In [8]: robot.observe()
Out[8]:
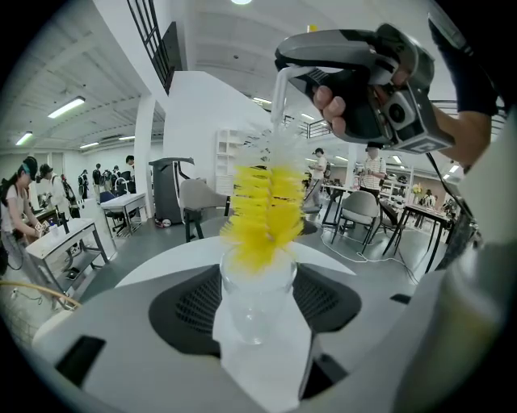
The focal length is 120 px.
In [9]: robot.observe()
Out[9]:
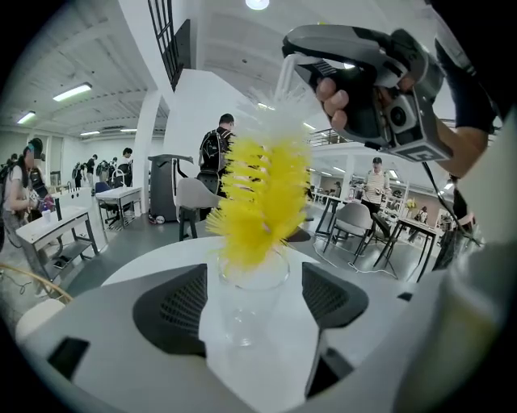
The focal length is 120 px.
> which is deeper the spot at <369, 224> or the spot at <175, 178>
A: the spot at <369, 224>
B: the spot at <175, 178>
B: the spot at <175, 178>
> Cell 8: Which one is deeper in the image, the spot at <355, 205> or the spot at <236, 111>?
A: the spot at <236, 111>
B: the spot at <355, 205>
A: the spot at <236, 111>
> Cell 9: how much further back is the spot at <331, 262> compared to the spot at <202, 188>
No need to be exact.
1 ft
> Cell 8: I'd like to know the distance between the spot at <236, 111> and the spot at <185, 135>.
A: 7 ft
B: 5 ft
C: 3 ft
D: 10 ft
B: 5 ft
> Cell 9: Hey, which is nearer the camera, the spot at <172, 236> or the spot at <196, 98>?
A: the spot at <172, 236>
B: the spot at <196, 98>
A: the spot at <172, 236>
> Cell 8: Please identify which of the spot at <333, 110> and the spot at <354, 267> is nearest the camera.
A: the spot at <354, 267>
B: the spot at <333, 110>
B: the spot at <333, 110>
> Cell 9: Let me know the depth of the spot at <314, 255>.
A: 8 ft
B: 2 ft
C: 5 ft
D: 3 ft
C: 5 ft
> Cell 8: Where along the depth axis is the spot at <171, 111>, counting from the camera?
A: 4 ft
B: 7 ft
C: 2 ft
B: 7 ft
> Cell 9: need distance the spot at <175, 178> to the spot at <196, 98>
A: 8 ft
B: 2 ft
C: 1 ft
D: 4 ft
A: 8 ft
